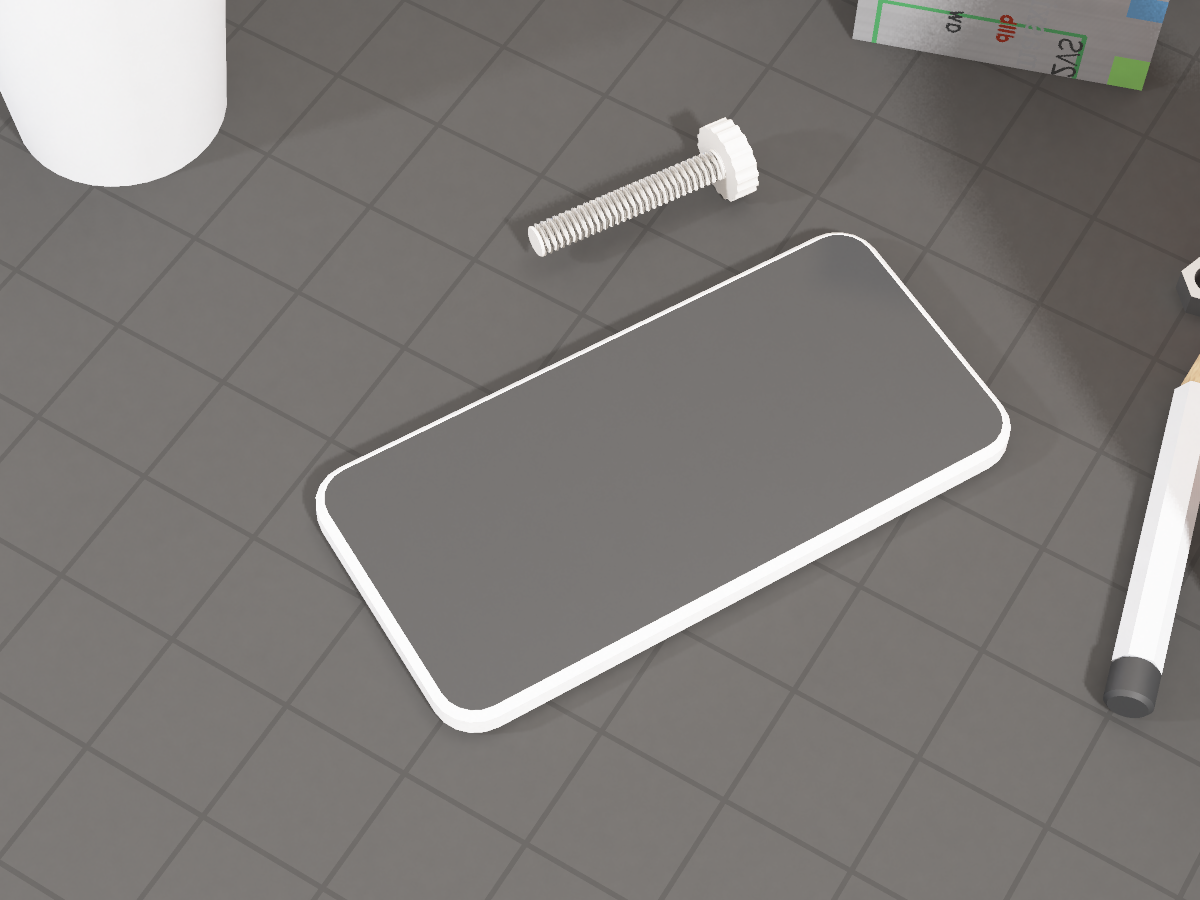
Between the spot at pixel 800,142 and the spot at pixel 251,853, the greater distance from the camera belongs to the spot at pixel 800,142.
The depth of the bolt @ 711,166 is 591mm.
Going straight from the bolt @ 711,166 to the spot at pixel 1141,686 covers 161mm.
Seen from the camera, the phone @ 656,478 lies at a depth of 550mm.
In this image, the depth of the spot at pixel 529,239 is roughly 585mm.
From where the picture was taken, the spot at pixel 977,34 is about 618mm away.
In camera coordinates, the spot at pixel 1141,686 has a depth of 522mm.
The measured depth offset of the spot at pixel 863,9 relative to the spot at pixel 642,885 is 112mm.
